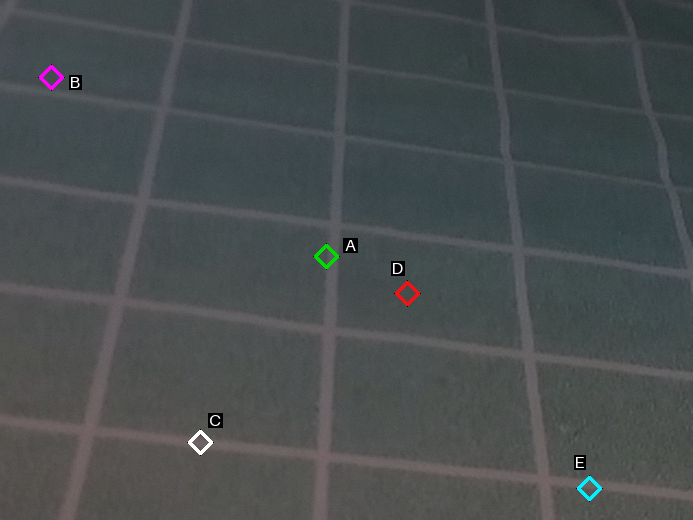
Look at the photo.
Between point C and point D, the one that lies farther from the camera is point D.
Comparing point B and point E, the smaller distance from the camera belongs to point E.
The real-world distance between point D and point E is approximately 6.9 centimeters.
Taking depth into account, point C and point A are 7.0 centimeters apart.
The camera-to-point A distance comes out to 32.7 centimeters.
